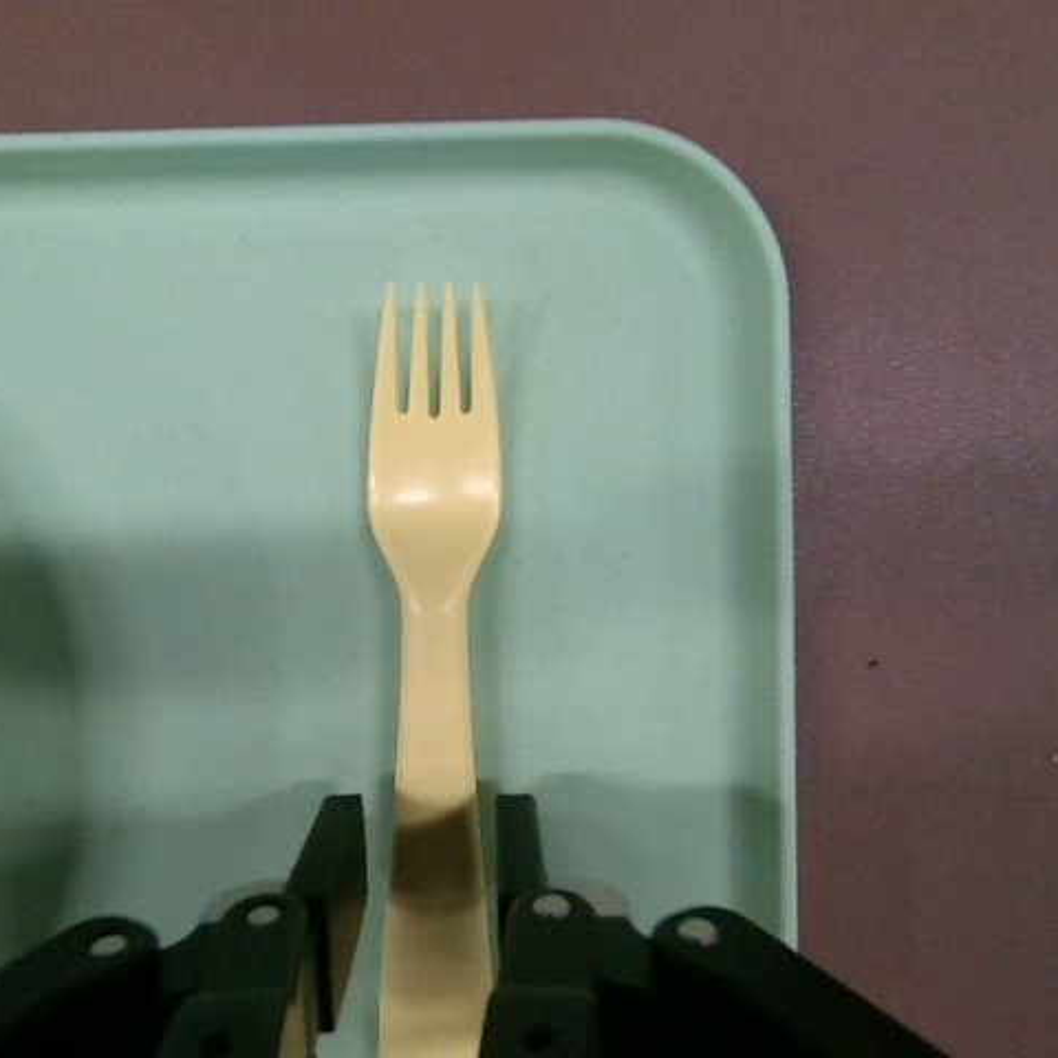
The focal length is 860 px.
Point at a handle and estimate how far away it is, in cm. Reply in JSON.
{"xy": [439, 924], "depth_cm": 15.1}
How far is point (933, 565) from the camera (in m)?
0.170
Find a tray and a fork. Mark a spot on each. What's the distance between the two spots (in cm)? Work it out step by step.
Tray: pixel (76, 358), depth ≈ 16.8 cm
Fork: pixel (433, 457), depth ≈ 15.5 cm
Difference across the image ≈ 7.5 cm
Depth difference = 16.8 - 15.5 = 1.3 cm
Straight-line distance = sqrt(difference across the image^2 + depth difference^2) = sqrt(7.5^2 + 1.3^2) = 7.6 cm
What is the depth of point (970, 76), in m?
0.169
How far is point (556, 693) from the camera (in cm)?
16.8
